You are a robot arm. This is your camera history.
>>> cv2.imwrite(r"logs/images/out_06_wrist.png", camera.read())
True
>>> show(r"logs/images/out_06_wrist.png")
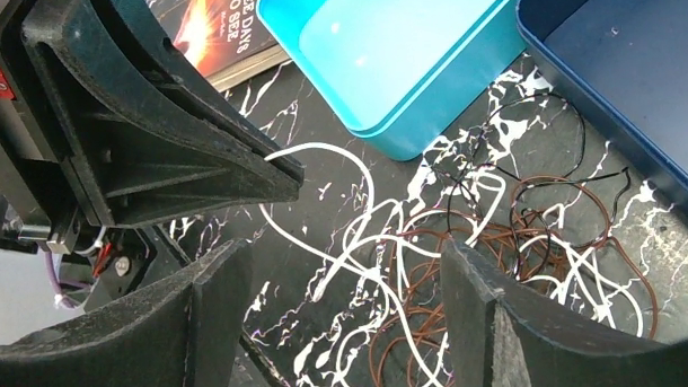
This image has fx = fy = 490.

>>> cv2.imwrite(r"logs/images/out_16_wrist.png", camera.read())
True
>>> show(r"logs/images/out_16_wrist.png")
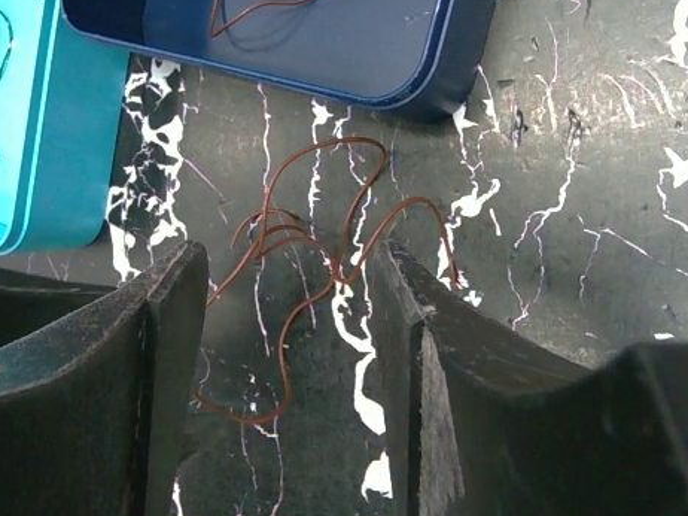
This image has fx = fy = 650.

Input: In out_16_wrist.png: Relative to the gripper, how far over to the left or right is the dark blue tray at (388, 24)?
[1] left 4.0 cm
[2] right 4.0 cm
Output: [2] right 4.0 cm
